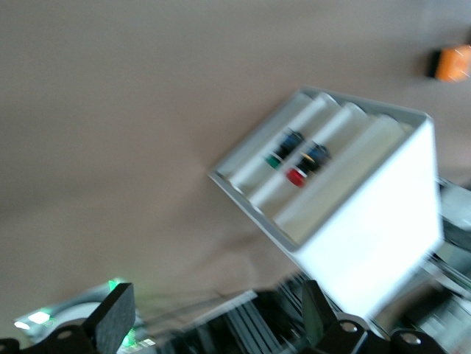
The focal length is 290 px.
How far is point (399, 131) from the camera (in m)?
0.427
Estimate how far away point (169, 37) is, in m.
0.460
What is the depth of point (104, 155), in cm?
49.2
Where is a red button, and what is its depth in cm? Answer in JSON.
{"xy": [296, 176], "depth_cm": 48.4}
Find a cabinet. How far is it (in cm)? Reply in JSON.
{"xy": [375, 221], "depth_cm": 43.5}
